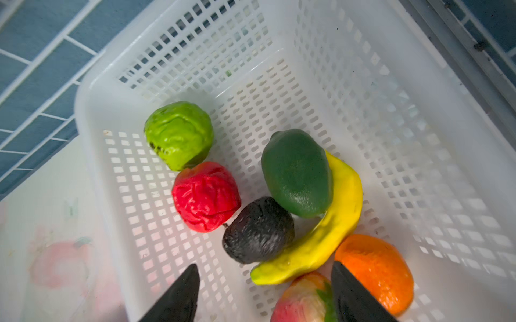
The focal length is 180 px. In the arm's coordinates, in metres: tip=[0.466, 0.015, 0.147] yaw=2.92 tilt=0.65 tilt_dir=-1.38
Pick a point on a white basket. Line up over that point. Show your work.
White basket: pixel (83, 112)
Going straight down, the gripper lands at: (285, 234)
Gap right in the image ≈ -0.194 m
Gap up in the image ≈ 0.111 m
Image right, in the arm's axes = (cos(yaw), sin(yaw)) = (cos(2.92), sin(2.92)) = (-0.976, 0.220)
Image up, in the arm's axes = (-sin(yaw), cos(yaw)) = (-0.220, -0.976)
Move = gap right × image right + gap up × image up = -0.194 × (-0.976, 0.220) + 0.111 × (-0.220, -0.976) = (0.165, -0.151) m
New position = tip + move = (0.466, 0.015) + (0.165, -0.151) = (0.631, -0.136) m
Distance to move = √(0.165² + (-0.151)²) = 0.224 m
Already lined up (within 0.02 m)? 0.224 ≥ 0.02, so no
